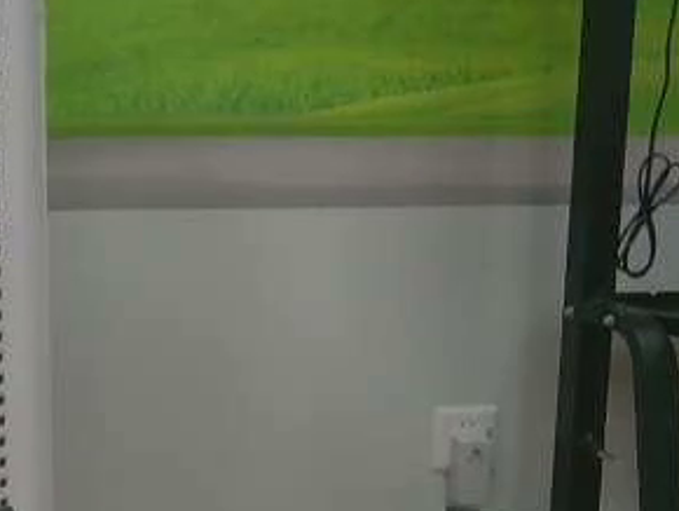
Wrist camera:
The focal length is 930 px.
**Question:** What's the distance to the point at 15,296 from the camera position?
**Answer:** 56.3 cm.

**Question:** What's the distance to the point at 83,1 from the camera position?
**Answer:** 104.2 cm.

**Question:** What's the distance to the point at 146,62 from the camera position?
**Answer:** 106.8 cm.

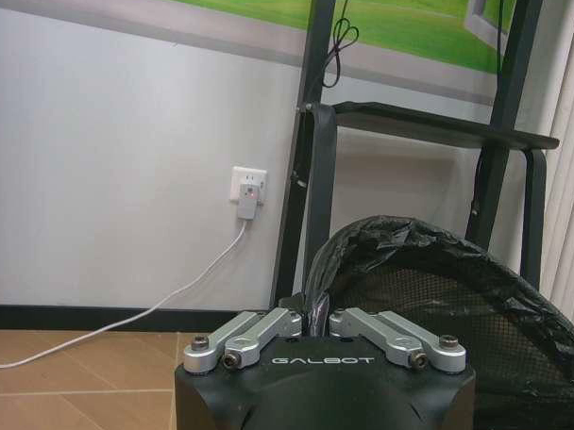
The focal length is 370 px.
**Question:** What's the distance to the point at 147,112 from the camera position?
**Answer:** 83.8 cm.

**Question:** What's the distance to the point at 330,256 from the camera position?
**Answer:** 22.2 cm.

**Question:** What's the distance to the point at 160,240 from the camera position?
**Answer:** 89.7 cm.

